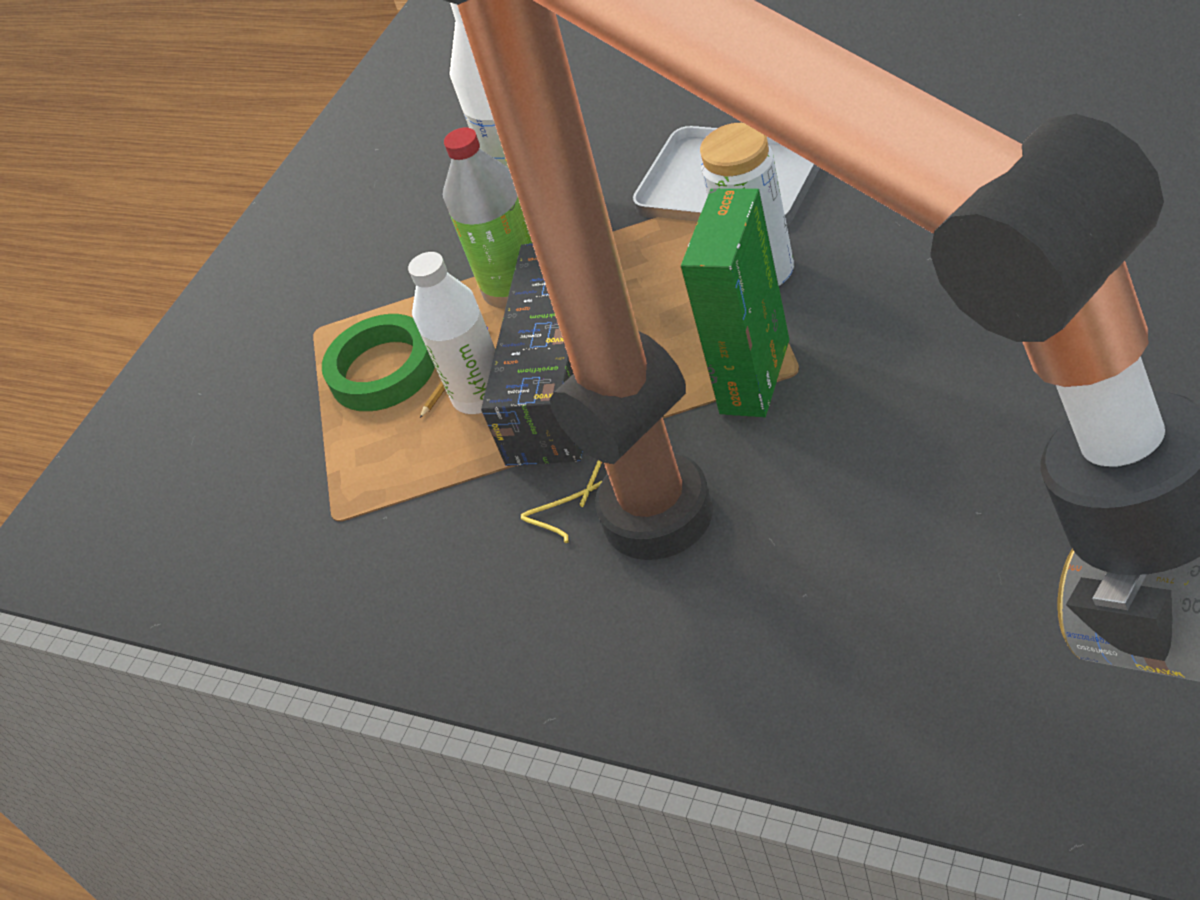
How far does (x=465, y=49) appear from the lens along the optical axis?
134.6 centimetres

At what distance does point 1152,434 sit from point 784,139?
22.4cm

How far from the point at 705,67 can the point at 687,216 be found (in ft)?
2.408

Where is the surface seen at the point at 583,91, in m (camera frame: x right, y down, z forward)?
(-0.018, -0.398, 1.647)

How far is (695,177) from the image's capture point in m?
1.492

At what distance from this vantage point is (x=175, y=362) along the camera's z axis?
149.9cm

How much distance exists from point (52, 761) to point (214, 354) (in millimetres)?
440

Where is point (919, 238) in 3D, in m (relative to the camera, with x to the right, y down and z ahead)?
(0.293, -0.194, 1.359)

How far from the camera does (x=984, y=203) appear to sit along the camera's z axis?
63.0 cm

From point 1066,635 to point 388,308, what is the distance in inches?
33.41

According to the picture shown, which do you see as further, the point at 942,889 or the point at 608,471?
the point at 608,471

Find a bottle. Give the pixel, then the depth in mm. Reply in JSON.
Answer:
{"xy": [452, 331], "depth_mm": 1268}

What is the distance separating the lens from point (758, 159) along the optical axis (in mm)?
1253

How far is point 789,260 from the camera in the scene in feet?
4.417

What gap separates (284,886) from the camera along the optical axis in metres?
1.270

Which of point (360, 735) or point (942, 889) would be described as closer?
point (942, 889)

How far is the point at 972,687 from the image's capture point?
1.040 meters
